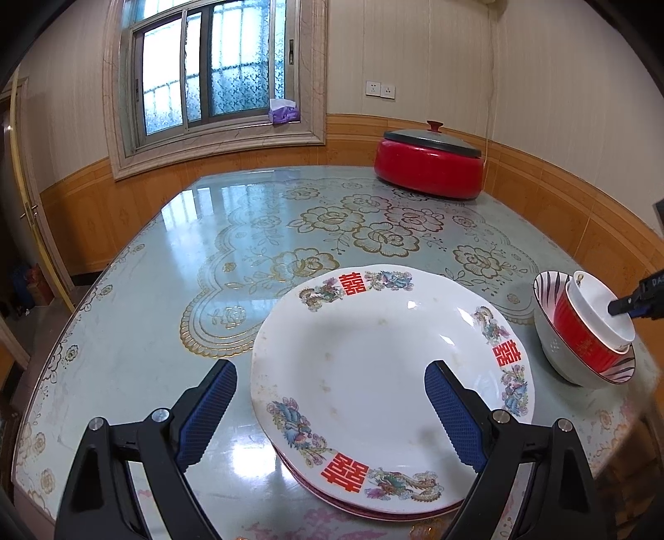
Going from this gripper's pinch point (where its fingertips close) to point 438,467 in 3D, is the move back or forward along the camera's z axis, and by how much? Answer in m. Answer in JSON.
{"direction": "back", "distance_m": 0.022}

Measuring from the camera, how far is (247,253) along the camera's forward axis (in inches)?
13.76

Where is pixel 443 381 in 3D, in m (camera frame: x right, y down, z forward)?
(0.047, 0.038, 0.093)

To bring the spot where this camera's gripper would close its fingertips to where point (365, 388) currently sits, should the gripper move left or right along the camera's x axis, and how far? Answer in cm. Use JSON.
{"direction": "right", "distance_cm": 2.5}

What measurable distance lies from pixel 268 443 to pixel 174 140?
1644 millimetres

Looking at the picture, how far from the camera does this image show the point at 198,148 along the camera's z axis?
1159 millimetres

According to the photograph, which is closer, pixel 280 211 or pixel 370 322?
pixel 370 322

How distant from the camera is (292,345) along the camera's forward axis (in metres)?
0.172

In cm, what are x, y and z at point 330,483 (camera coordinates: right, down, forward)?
(0.0, 9.2, 9.6)

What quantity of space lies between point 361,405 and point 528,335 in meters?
0.227

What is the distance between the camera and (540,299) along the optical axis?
0.229m

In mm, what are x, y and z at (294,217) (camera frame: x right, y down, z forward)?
(-65, -133, 448)

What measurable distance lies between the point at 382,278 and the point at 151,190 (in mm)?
1683

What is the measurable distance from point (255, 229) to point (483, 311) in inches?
14.22

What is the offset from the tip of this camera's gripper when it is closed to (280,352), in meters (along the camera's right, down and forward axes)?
(-0.032, 0.006, 0.032)

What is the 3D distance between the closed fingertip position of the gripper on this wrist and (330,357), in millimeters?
60

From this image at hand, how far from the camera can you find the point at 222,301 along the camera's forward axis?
270mm

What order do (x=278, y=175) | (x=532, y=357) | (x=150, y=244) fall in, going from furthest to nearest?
(x=278, y=175) → (x=150, y=244) → (x=532, y=357)

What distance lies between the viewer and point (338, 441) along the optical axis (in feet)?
0.428

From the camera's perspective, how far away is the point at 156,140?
116.0cm

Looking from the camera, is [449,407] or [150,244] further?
[150,244]

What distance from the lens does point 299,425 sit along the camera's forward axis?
0.126 meters

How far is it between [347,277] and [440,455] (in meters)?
0.163

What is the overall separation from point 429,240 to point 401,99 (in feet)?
4.161

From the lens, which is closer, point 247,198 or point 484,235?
point 484,235

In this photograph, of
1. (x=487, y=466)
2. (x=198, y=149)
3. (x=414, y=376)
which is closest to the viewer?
(x=487, y=466)

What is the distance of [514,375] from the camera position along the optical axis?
0.143 m
